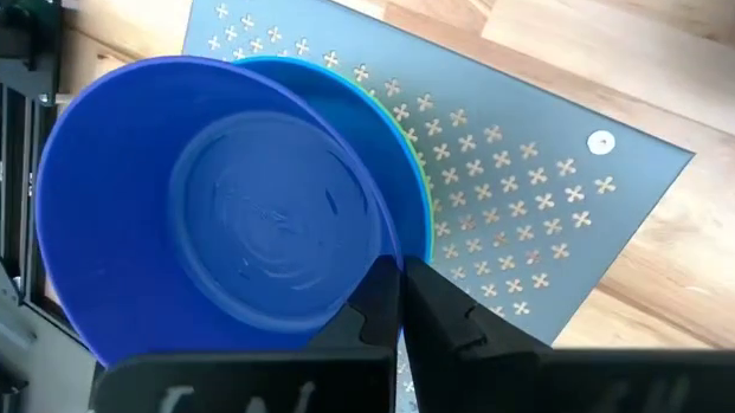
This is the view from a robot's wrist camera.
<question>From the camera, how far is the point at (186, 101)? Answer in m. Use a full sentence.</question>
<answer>The depth of the point at (186, 101) is 0.127 m.</answer>
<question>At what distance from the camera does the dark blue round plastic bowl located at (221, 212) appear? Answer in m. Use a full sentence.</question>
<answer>The dark blue round plastic bowl located at (221, 212) sits 0.154 m from the camera.</answer>
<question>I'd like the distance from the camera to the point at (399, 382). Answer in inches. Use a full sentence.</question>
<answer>The point at (399, 382) lies at roughly 8.1 in from the camera.</answer>
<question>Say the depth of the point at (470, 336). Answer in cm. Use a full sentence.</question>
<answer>The z-distance from the camera to the point at (470, 336) is 6.3 cm.</answer>
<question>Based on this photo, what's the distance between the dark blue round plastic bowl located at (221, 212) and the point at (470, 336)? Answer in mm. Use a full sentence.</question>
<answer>Measured in 3D, the distance from the dark blue round plastic bowl located at (221, 212) to the point at (470, 336) is 120 mm.</answer>
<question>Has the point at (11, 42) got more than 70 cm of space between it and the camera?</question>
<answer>Nope.</answer>
